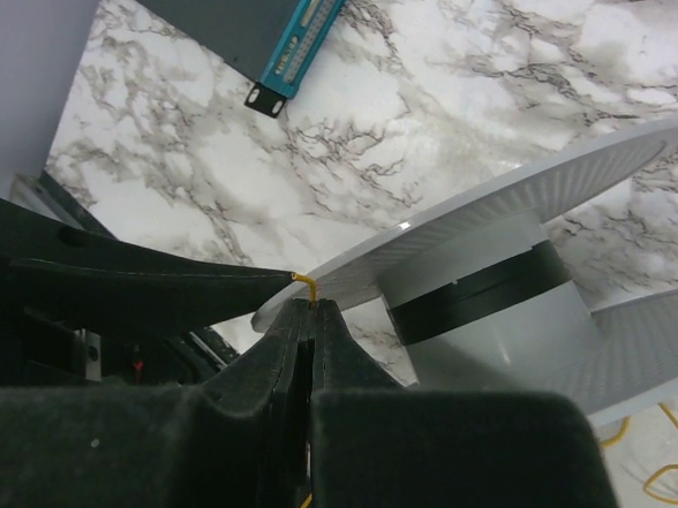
Out of the surface at x=100, y=0 and the surface at x=336, y=182, which is closer in?
Answer: surface at x=336, y=182
Depth of the surface at x=611, y=447 from the viewer? Give it in cm.
Answer: 27.4
For this photo, is the surface at x=17, y=328 or the surface at x=263, y=213 closer to the camera?
Answer: surface at x=17, y=328
For my depth test, please say which of the surface at x=310, y=31 and the surface at x=163, y=51 is the farther object.
Answer: surface at x=163, y=51
